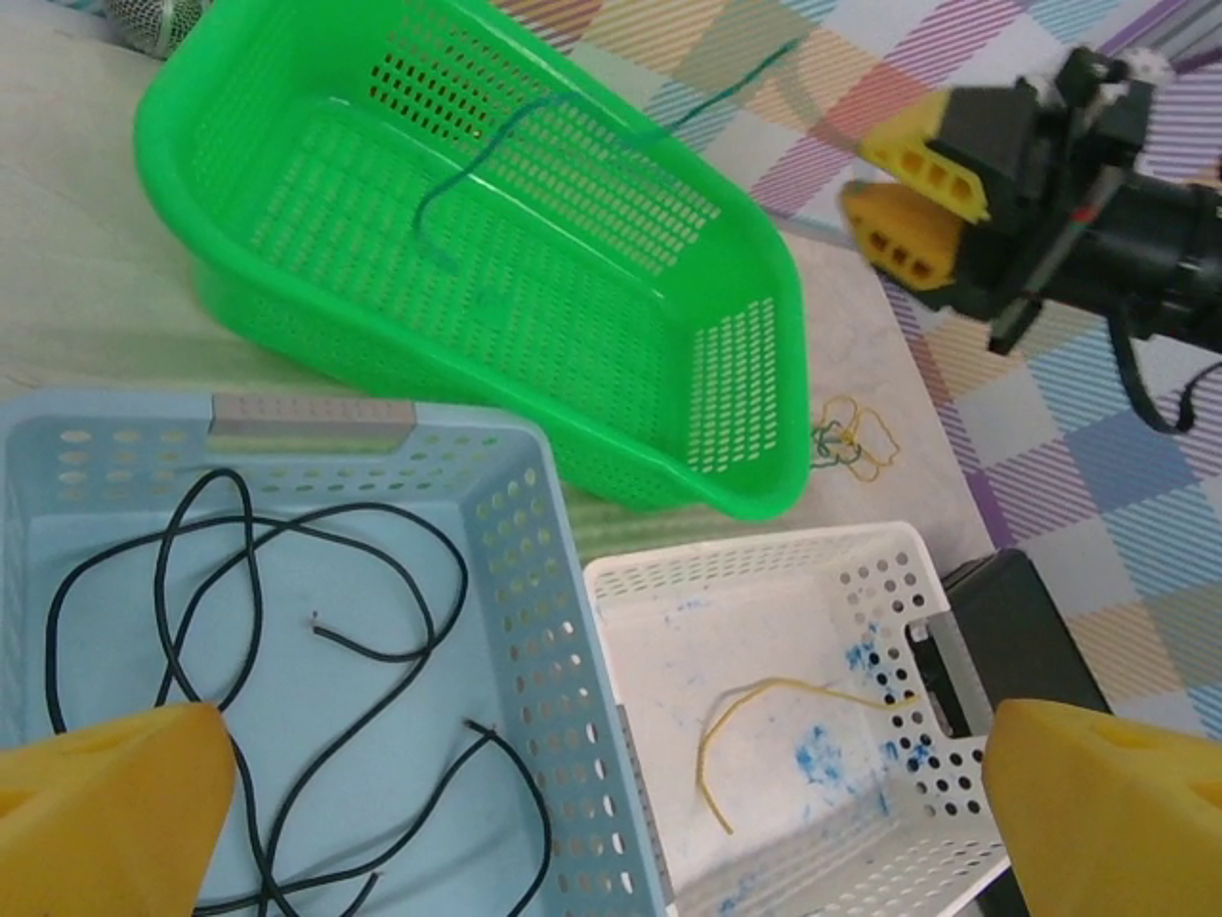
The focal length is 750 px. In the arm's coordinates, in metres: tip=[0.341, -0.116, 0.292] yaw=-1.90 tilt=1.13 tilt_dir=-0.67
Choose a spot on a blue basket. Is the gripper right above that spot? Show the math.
Blue basket: pixel (100, 467)
Where the gripper would land: (195, 870)
Gap right in the image ≈ -0.075 m
Gap up in the image ≈ 0.126 m
Image right, in the arm's axes = (cos(yaw), sin(yaw)) = (cos(-1.90), sin(-1.90)) = (-0.323, -0.946)
Image up, in the arm's axes = (-sin(yaw), cos(yaw)) = (0.946, -0.323)
Move = gap right · image right + gap up · image up = -0.075 · (-0.323, -0.946) + 0.126 · (0.946, -0.323) = (0.143, 0.030) m
Target = tip + move = (0.341, -0.116) + (0.143, 0.030) = (0.484, -0.086) m
Distance to move = √(0.143² + 0.030²) = 0.146 m
Lined up (within 0.02 m)? 0.146 ≥ 0.02, so no
